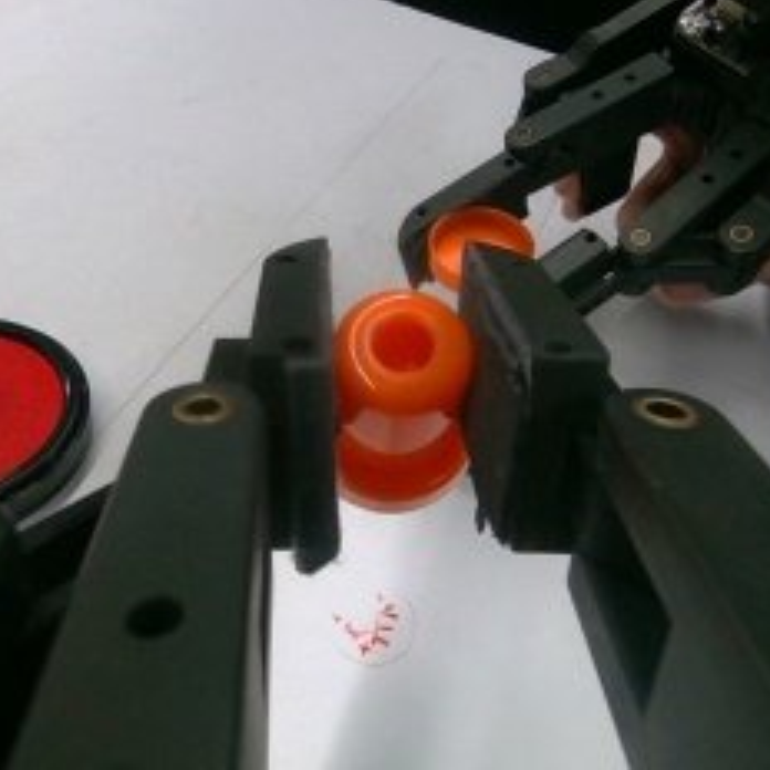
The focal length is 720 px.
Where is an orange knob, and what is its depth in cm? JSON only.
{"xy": [399, 336], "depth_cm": 9.8}
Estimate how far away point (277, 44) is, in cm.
40.1
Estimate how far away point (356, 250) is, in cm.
28.7
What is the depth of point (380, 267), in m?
0.281
